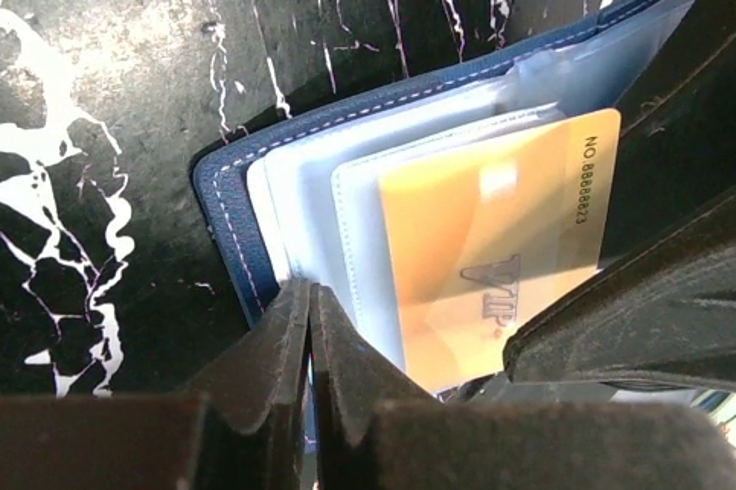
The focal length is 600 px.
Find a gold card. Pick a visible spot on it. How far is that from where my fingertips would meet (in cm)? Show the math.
Where the fingertips would meet: at (307, 297), depth ≈ 14.9 cm
Gold card: at (497, 219), depth ≈ 13.8 cm
Forward = object depth - fingertip depth = 13.8 - 14.9 = -1.1 cm
Right of the fingertips ≈ 4.4 cm
Down from the fingertips ≈ -1.9 cm
Straight-line distance = √(forward² + right² + down²) = √((-1.1)² + 4.4² + (-1.9)²) = 4.9 cm
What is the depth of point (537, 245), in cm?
14.6
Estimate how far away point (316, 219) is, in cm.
13.4
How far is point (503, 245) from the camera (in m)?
0.14
